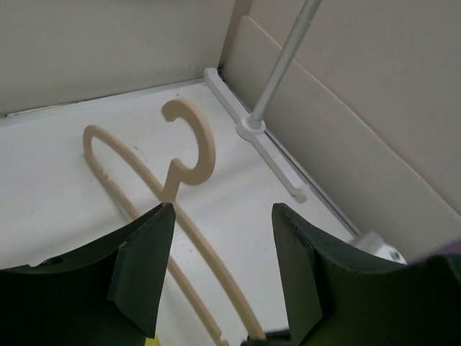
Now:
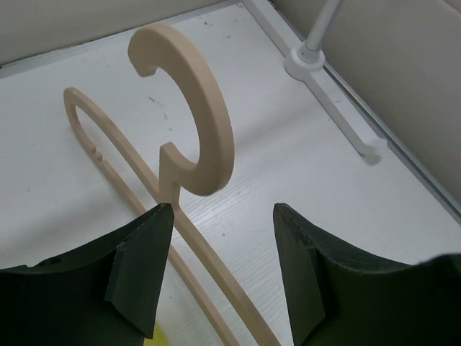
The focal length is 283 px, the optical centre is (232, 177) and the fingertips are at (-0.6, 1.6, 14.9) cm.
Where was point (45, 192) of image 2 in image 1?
[56, 204]
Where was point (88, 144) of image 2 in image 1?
[97, 167]
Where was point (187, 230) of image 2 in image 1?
[188, 225]
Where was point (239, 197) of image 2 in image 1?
[203, 223]
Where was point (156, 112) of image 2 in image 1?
[139, 156]
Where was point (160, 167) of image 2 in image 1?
[168, 174]
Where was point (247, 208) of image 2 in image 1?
[209, 232]
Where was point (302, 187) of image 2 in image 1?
[250, 217]
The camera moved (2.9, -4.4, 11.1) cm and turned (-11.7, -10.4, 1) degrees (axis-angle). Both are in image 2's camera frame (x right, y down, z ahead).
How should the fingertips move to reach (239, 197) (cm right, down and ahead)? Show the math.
Match in image 1: (203, 223)
Lens distortion: small
Without the rotation = (203, 223) rotated by (11.7, 10.4, -1) degrees = (255, 165)
Shift in y = 165 - 197 = -32 px
Pixels from centre = 165 - 177 = -12 px
Depth = (focal length * move down - pixels from centre * move ahead) / shift = (283 * (-4.4) - (-12) * 11.1) / (-32) = (-1245.2 - (-133.2)) / (-32) = -1112 / (-32) = 34.8 cm
Right of the camera = (x - centre x) * depth / focal length = (239 - 232) * 34.8 / 283 = 0.9 cm
Down from the camera = (y - centre y) * depth / focal length = (197 - 177) * 34.8 / 283 = 2.5 cm
Offset = (right, down, depth) - fingertips = (0.9, 2.5, 34.8) - (-0.6, 1.6, 14.9) = (1.5, 0.9, 19.9) cm
Between the fingers? no
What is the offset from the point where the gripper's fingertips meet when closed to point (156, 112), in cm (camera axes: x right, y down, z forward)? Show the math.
Match in image 1: (139, 156)
Lens distortion: small
Without the rotation = (139, 156) rotated by (11.7, 10.4, -1) degrees = (190, 99)
Shift in x = 190 - 156 = 34 px
Pixels from centre = 190 - 232 = -42 px
Depth = (focal length * move right - pixels from centre * move ahead) / shift = (283 * 2.9 - (-42) * 11.1) / 34 = (820.7 - (-466.2)) / 34 = 1286.9 / 34 = 37.9 cm
Right of the camera = (x - centre x) * depth / focal length = (156 - 232) * 37.9 / 283 = -10.2 cm
Down from the camera = (y - centre y) * depth / focal length = (112 - 177) * 37.9 / 283 = -8.7 cm
Offset = (right, down, depth) - fingertips = (-10.2, -8.7, 37.9) - (-0.6, 1.6, 14.9) = (-9.6, -10.3, 23.0) cm
Between the fingers? no
